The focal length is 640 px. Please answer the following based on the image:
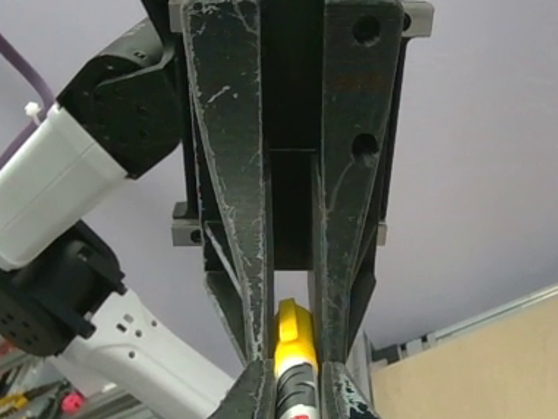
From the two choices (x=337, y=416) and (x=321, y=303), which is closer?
(x=337, y=416)

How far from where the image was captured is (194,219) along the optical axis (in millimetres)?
235

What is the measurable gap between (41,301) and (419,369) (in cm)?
45.8

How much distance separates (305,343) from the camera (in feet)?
0.571

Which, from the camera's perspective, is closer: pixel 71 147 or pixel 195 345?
pixel 71 147

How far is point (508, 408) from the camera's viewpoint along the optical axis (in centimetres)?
62.9

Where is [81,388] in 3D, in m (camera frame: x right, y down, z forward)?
(-0.370, 0.337, 1.184)

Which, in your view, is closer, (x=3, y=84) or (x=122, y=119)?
(x=122, y=119)

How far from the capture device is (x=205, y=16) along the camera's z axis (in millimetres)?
180

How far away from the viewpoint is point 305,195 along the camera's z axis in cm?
21.5

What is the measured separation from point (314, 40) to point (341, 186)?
0.045 meters

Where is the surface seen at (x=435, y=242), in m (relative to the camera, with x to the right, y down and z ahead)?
(0.194, 0.041, 0.776)

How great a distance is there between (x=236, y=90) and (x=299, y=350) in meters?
0.075

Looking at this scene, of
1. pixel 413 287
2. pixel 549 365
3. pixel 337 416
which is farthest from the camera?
pixel 413 287

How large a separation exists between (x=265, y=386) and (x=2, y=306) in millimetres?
406

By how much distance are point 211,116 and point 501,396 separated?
0.574m

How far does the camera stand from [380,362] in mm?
813

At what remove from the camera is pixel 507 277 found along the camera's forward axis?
31.22 inches

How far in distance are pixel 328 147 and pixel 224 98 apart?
3.2 centimetres

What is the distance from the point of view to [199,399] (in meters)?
0.515

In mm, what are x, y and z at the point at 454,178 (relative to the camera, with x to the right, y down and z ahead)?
(204, -36, 734)

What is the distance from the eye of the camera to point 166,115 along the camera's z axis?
12.21 inches

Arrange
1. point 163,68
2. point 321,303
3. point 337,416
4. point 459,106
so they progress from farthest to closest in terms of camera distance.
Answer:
point 459,106
point 163,68
point 321,303
point 337,416
